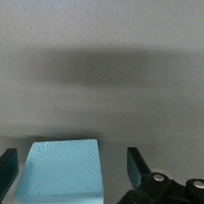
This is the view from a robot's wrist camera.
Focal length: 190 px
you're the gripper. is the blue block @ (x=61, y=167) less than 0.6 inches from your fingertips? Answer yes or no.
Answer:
No
